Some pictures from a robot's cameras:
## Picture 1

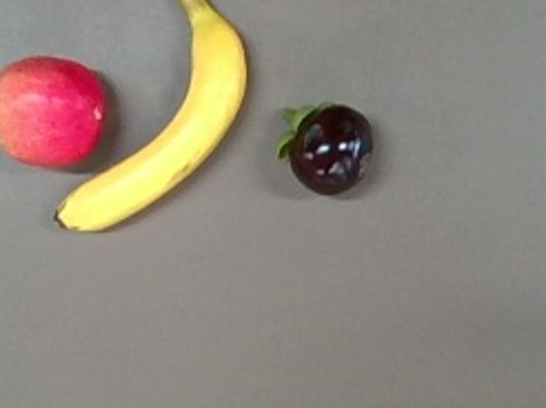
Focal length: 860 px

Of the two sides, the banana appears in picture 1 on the left.
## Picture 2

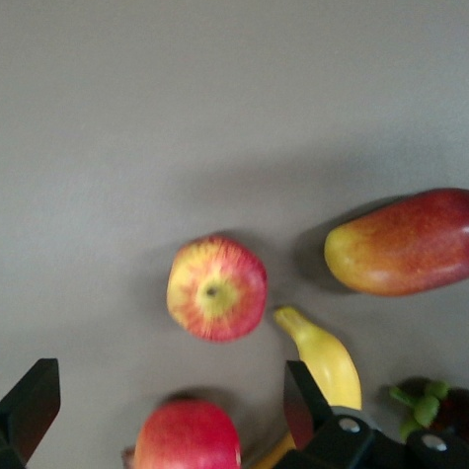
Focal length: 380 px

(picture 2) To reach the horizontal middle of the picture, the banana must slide left.
